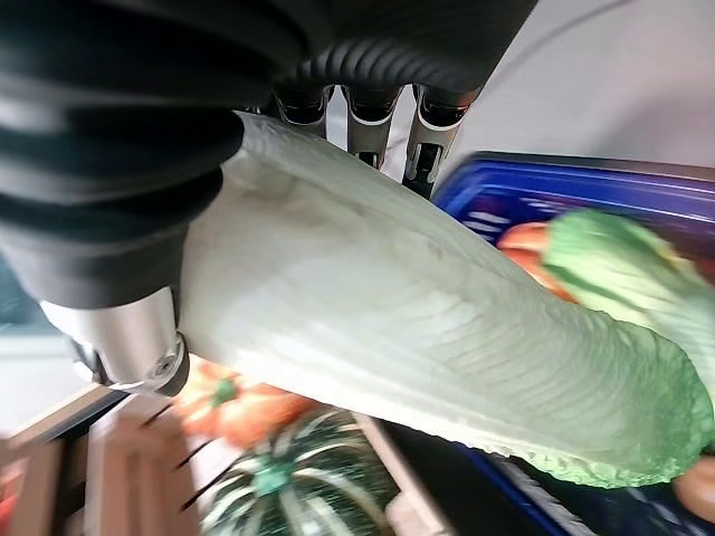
which nearer the spot at pixel (411, 346) or the spot at pixel (473, 64): The spot at pixel (473, 64).
depth of the spot at pixel (374, 296): 10.2 cm.
sensor-to-spot at pixel (473, 252) distance: 11.6 cm.
camera range to the spot at pixel (335, 303): 9.9 cm.
shallower of the spot at pixel (622, 474) and the spot at pixel (34, 112): The spot at pixel (34, 112).
Euclidean distance the spot at pixel (411, 346) to the spot at pixel (374, 296): 2.1 cm.
